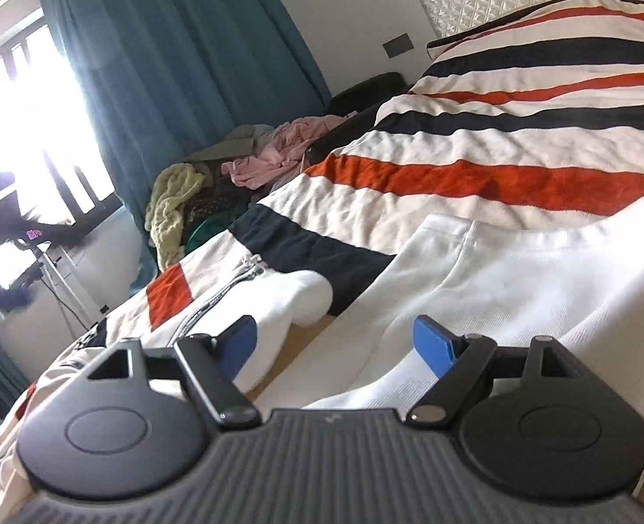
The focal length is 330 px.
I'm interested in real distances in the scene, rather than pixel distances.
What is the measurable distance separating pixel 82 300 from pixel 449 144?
5.638 ft

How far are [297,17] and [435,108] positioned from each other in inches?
65.25

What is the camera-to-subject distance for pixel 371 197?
472mm

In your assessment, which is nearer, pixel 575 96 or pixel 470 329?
pixel 470 329

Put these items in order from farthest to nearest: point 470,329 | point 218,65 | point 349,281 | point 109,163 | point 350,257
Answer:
point 218,65, point 109,163, point 350,257, point 349,281, point 470,329

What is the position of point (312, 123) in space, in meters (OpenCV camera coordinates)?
(-0.047, -0.641, 1.421)

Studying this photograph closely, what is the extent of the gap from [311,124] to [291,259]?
3.799ft

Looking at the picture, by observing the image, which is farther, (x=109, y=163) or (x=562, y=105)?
(x=109, y=163)

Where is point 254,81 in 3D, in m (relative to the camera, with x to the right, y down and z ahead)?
(-0.416, -1.072, 1.708)

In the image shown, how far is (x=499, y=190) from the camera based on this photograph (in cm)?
31.8

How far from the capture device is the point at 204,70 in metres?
1.536

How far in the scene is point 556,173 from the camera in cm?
28.2

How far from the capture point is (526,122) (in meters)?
0.412

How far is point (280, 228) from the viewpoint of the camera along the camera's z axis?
54.2 centimetres

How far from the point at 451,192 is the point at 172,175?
1.411m

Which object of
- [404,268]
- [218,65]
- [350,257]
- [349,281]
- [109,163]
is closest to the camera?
[404,268]

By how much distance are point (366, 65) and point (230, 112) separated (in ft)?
2.704

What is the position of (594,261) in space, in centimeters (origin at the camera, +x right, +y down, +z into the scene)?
(19.7, 0.2, 17.5)

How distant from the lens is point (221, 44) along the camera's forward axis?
154.9cm

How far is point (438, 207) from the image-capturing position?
13.89 inches

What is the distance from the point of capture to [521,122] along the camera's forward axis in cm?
42.3

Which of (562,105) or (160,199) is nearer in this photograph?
(562,105)

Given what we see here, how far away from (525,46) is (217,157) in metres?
1.351
